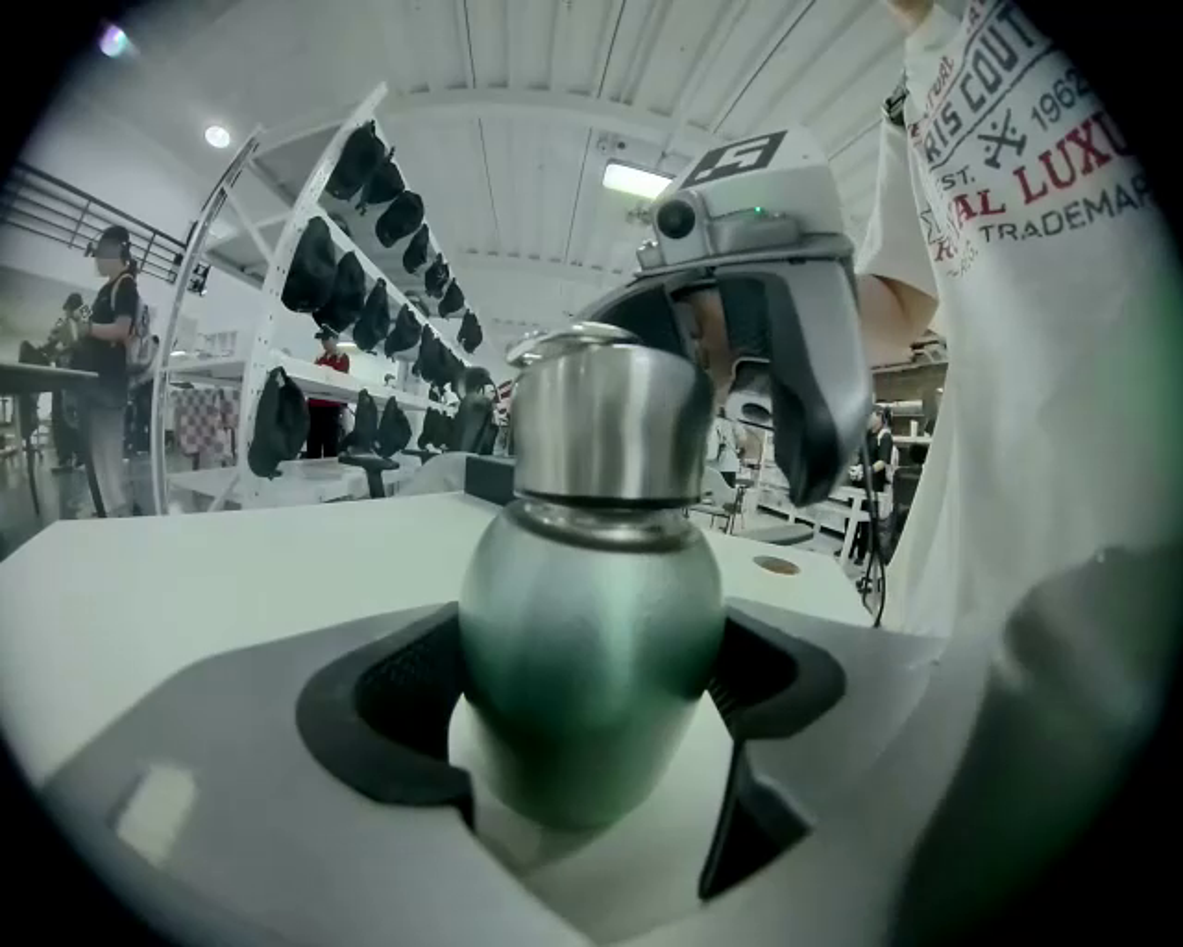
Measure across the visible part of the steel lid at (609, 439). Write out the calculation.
Physical size ≈ 3.8 cm
Edge pixels: (609, 343), (609, 502)
Size in pixels = 502 - 343 = 159 px
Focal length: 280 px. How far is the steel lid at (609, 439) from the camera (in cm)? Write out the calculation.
Depth = focal length × physical size / size in pixels = 280 × 3.8 / 159 = 6.7 cm
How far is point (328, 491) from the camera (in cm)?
74.2
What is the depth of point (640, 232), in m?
2.148
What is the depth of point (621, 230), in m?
2.158
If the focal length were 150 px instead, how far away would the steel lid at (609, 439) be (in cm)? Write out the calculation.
Depth = focal length × physical size / size in pixels = 150 × 3.8 / 159 = 3.6 cm
